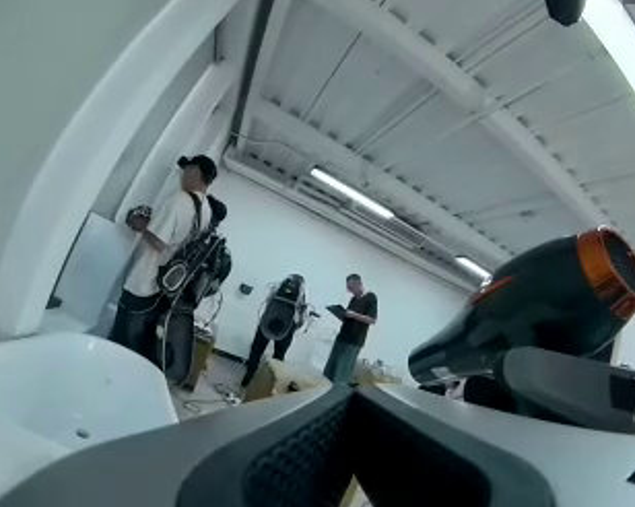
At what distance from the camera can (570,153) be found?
6.643 feet

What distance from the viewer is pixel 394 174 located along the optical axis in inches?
142.52

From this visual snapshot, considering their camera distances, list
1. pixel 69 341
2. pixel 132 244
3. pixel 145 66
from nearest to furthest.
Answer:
pixel 145 66 → pixel 69 341 → pixel 132 244

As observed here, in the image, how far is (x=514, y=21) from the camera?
52.37 inches

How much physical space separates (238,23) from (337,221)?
2.802 m

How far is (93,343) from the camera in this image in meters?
1.508

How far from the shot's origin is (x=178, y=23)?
1.215 meters

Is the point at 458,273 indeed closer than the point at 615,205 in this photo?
No

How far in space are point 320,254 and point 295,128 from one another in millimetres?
1776

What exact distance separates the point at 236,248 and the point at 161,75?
10.494ft

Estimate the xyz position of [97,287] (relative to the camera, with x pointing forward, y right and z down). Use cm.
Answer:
(207.6, -163.6, 26.4)

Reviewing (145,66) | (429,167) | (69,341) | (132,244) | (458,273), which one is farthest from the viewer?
(458,273)

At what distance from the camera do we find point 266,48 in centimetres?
216.5

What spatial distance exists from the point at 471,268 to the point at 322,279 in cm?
219.3

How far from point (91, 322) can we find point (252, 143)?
2827 mm

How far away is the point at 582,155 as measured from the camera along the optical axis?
6.426 feet

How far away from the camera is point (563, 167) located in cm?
217.9

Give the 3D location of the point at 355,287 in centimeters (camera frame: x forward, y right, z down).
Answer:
(412.9, 51.2, 46.4)

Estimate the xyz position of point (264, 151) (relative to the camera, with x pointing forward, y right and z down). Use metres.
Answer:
(4.182, -0.751, -1.425)

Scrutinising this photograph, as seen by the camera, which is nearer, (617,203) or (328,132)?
(617,203)

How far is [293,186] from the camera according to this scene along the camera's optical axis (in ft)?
14.032

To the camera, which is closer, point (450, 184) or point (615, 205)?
point (615, 205)

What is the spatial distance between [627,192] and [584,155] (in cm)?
68.5
